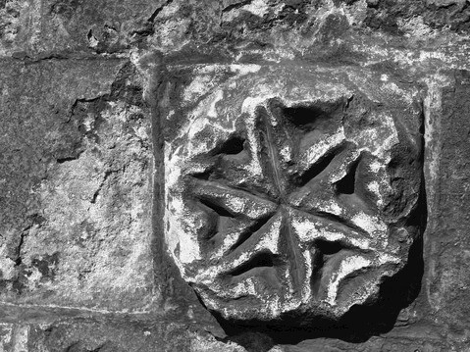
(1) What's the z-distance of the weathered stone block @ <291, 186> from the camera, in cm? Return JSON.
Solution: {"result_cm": 115.2}
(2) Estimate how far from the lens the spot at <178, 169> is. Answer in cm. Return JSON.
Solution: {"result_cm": 116.1}
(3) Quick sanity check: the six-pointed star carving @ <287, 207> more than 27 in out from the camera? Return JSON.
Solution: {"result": true}
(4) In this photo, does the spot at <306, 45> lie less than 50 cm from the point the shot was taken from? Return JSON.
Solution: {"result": false}
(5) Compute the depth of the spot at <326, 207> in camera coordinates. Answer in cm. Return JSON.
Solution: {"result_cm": 114.2}
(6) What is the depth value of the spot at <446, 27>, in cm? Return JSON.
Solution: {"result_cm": 114.8}
